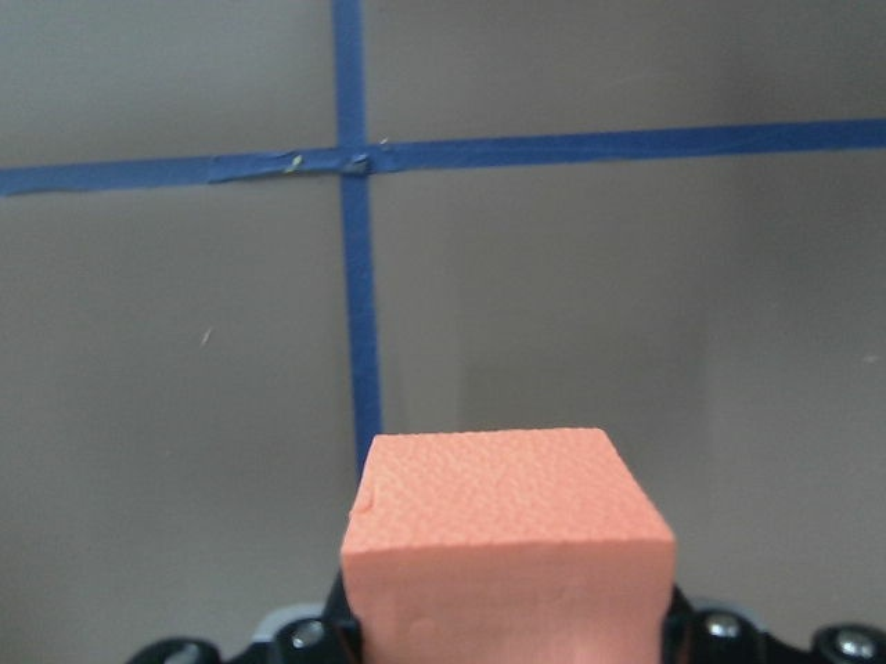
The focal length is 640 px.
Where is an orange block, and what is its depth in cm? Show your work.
Location: (500, 547)
Edge pixels: (344, 546), (674, 546)
Apparent size = 674 - 344 = 330 px
True size ~ 6.0 cm
Depth = focal length * true size / apparent size = 640 * 6.0 / 330 = 11.6 cm
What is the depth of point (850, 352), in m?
0.23
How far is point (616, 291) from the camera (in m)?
0.23
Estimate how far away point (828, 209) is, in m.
0.22
